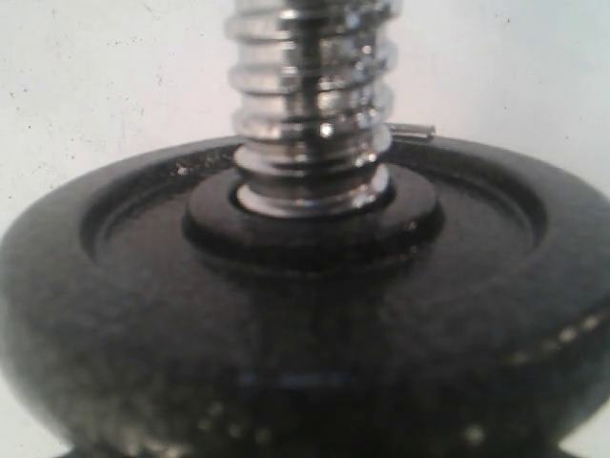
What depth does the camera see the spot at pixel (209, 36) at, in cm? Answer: Maybe 18.7 cm.
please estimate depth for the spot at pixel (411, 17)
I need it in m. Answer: 0.185 m from the camera.
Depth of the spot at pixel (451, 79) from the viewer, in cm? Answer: Estimated at 18.4 cm.
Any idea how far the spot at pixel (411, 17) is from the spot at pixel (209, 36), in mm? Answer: It's about 80 mm.
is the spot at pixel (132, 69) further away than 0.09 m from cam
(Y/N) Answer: Y.
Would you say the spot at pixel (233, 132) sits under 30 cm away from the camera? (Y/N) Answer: Y.
